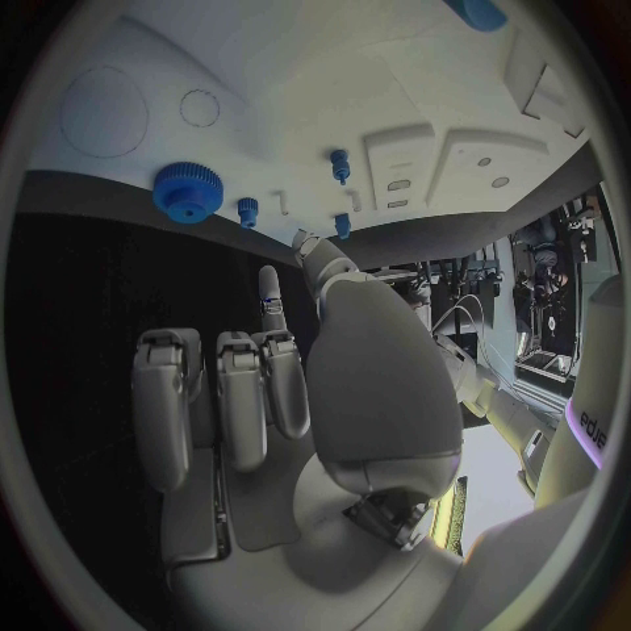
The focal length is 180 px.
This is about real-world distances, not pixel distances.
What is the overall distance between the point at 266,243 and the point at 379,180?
220mm

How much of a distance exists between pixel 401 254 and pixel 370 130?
411mm

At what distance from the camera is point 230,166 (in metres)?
0.111

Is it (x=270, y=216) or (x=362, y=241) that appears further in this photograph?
(x=362, y=241)

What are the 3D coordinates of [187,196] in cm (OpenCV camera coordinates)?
(-9.4, -7.3, 10.4)

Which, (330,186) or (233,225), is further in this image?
(233,225)

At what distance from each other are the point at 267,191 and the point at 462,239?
0.425 m

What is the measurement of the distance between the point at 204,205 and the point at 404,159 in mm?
164

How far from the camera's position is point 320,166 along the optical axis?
0.129 m

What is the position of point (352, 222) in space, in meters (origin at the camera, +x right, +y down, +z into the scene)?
(0.064, -0.111, 0.246)

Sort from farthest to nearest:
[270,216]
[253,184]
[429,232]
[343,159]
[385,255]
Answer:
[385,255], [429,232], [270,216], [253,184], [343,159]

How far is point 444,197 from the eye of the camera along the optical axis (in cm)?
15.6

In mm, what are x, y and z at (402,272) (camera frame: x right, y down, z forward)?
(856, -316, 1486)

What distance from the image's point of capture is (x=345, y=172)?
4.61 inches

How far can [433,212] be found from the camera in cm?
20.0

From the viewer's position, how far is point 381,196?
16.2 cm

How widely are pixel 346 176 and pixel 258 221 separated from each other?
0.131 m

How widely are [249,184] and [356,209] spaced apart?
111mm

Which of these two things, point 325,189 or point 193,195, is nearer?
point 193,195

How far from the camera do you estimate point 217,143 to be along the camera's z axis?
88 mm

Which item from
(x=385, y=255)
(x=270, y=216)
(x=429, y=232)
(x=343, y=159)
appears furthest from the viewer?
(x=385, y=255)

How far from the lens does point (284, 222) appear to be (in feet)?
0.743

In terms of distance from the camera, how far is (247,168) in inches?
4.68
